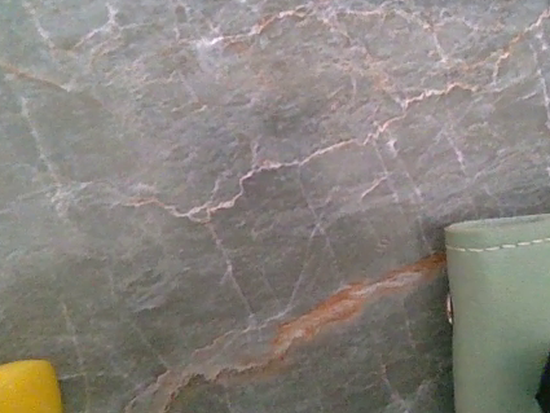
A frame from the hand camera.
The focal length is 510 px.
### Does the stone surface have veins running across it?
Yes, the stone surface has veins running across it.

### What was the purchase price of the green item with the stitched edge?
The price of the green item cannot be determined from the photo.

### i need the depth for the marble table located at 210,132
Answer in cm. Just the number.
9.7

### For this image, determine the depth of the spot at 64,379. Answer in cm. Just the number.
10.0

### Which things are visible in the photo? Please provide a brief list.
Veined stone surface, green stitched item, yellow object

